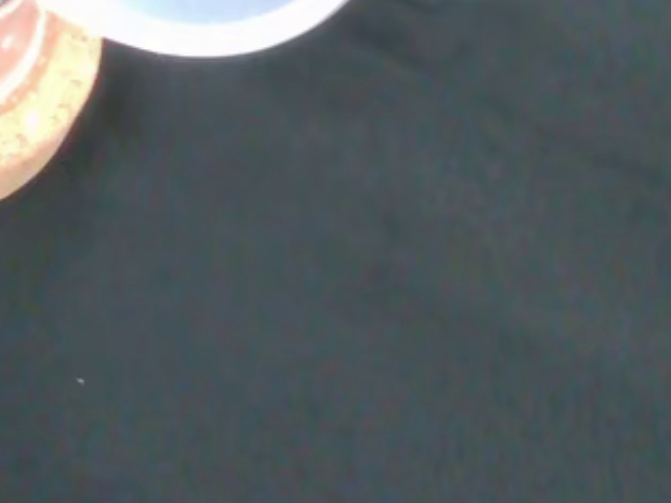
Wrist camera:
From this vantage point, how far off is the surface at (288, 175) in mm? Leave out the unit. 347
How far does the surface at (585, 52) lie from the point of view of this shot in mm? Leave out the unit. 395
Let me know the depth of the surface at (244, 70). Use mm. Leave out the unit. 349
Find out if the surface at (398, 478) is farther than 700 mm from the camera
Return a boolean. False
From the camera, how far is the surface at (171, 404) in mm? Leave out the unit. 319
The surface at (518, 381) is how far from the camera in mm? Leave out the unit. 358
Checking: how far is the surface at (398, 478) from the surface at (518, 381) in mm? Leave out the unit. 46
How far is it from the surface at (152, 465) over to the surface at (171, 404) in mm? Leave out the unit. 15
